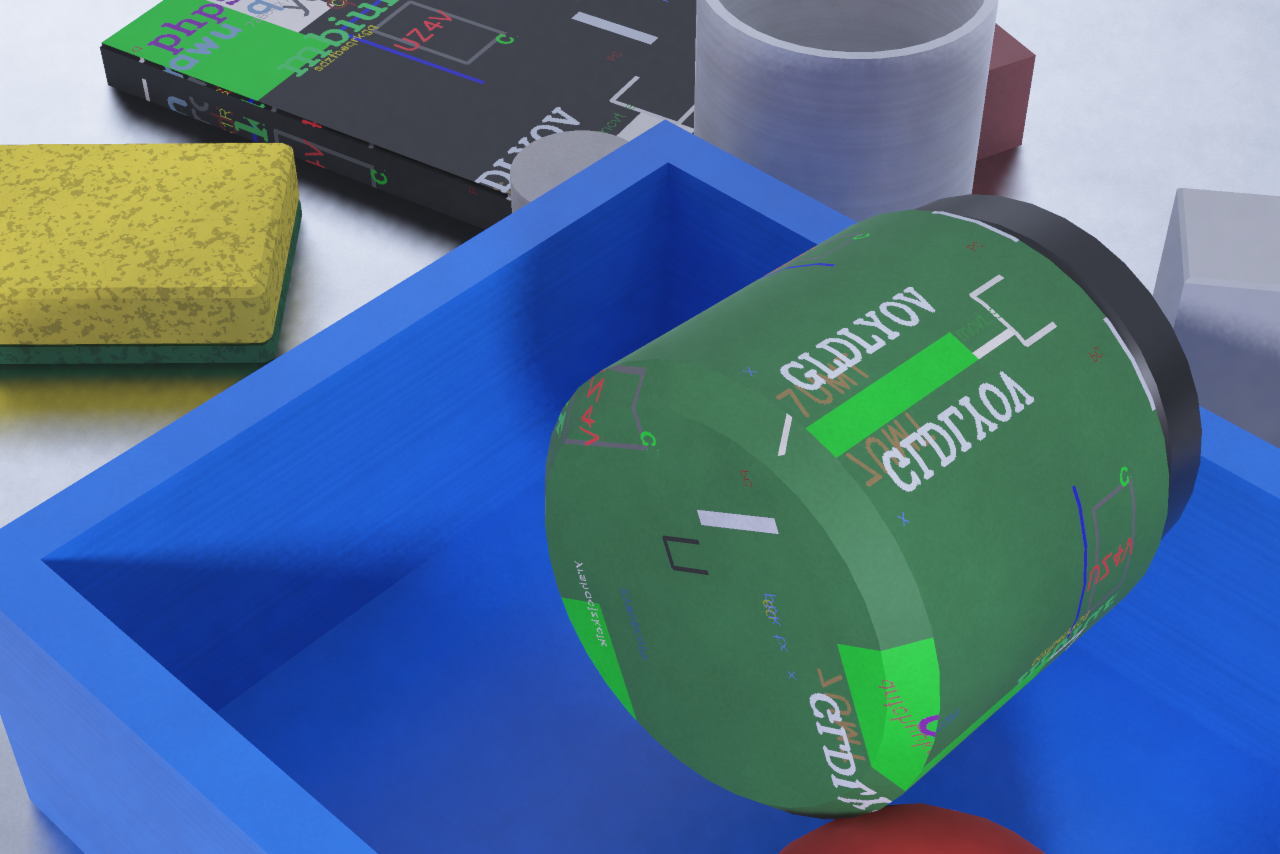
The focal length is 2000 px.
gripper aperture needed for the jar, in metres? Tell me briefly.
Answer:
The width across the jar works out to 0.085m.
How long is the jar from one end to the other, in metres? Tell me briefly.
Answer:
The length of the jar is about 0.122m.
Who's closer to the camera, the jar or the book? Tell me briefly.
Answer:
Of the book and the jar, the one nearer the lens is the jar.
